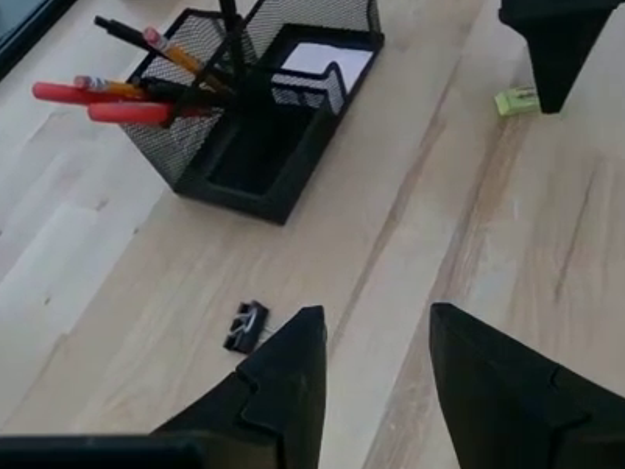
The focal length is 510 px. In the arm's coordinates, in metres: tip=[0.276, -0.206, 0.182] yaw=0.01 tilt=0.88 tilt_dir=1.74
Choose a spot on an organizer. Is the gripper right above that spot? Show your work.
Organizer: pixel (234, 156)
Spot straight below the gripper: (414, 441)
Error right in the image ≈ -0.125 m
Error up in the image ≈ 0.217 m
Image right, in the arm's axes = (cos(yaw), sin(yaw)) = (cos(0.01), sin(0.01)) = (1.000, 0.010)
Image up, in the arm's axes = (-sin(yaw), cos(yaw)) = (-0.010, 1.000)
Move = error right * image right + error up * image up = -0.125 * (1.000, 0.010) + 0.217 * (-0.010, 1.000) = (-0.127, 0.216) m
Target = tip + move = (0.276, -0.206) + (-0.127, 0.216) = (0.149, 0.010) m
Length of the move = sqrt((-0.127)^2 + 0.216^2) = 0.251 m
Lined up (within 0.02 m)? 0.251 >= 0.02, so no
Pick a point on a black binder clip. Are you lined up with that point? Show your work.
Black binder clip: pixel (251, 313)
Spot straight below the gripper: (414, 441)
Error right in the image ≈ -0.098 m
Error up in the image ≈ 0.080 m
Image right, in the arm's axes = (cos(yaw), sin(yaw)) = (cos(0.01), sin(0.01)) = (1.000, 0.010)
Image up, in the arm's axes = (-sin(yaw), cos(yaw)) = (-0.010, 1.000)
Move = error right * image right + error up * image up = -0.098 * (1.000, 0.010) + 0.080 * (-0.010, 1.000) = (-0.099, 0.079) m
Target = tip + move = (0.276, -0.206) + (-0.099, 0.079) = (0.177, -0.127) m
Length of the move = sqrt((-0.099)^2 + 0.079^2) = 0.127 m
Lined up (within 0.02 m)? 0.127 >= 0.02, so no
